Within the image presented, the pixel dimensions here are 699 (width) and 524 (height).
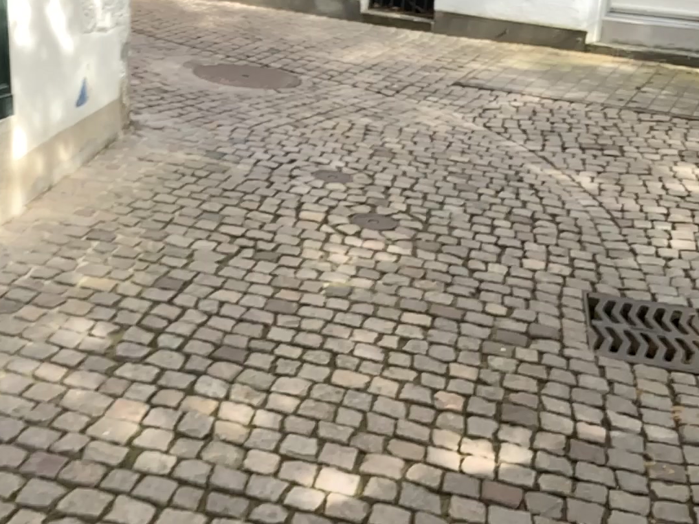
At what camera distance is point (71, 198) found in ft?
13.8

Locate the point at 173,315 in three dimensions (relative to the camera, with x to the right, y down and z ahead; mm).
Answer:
(-563, 171, 3326)

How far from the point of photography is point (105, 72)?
4866 millimetres

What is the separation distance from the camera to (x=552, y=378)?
3.24 metres

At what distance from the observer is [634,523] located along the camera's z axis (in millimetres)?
2550

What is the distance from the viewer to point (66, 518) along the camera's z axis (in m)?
2.26

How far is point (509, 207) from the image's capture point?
4.78m

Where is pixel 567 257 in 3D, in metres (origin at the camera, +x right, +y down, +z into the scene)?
(0.87, -0.02, 4.26)

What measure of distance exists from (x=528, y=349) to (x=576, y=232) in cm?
127

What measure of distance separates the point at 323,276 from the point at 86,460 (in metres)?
1.47

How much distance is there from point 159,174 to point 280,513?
2.53m

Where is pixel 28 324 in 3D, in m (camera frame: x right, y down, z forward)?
(-0.98, 0.19, 3.12)

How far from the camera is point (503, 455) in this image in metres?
2.77

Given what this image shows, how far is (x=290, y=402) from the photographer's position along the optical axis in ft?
9.46

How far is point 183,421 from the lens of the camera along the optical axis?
2.71 metres
